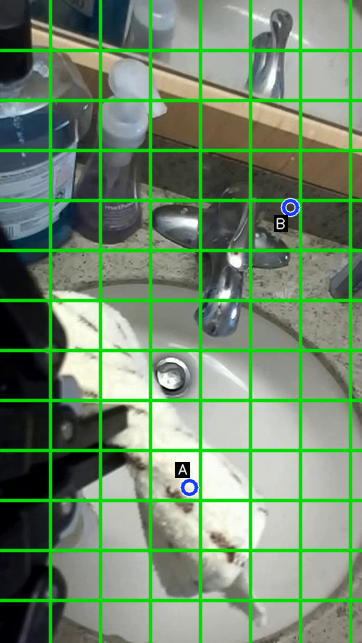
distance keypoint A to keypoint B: 20 in
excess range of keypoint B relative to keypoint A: 18 in
